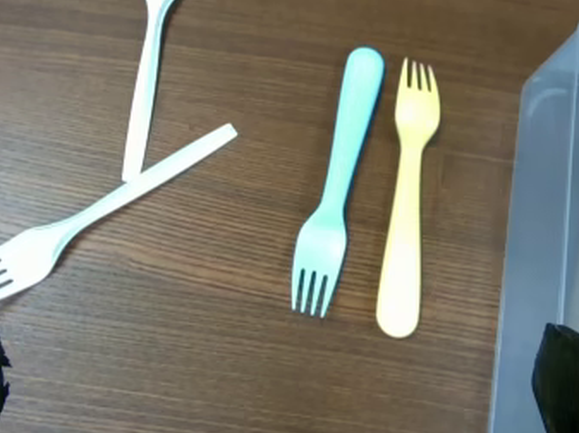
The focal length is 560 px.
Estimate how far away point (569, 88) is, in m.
0.27
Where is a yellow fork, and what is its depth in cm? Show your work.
Location: (418, 93)
Edges: (396, 337), (422, 63)
Size in pixels = √((422 − 396)² + (337 − 63)²) = 275 px
True size ≈ 15.8 cm
Depth = focal length × true size ÷ size in pixels = 560 × 15.8 ÷ 275 = 32.2 cm
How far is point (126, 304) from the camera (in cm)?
28.0
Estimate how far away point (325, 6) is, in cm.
34.7
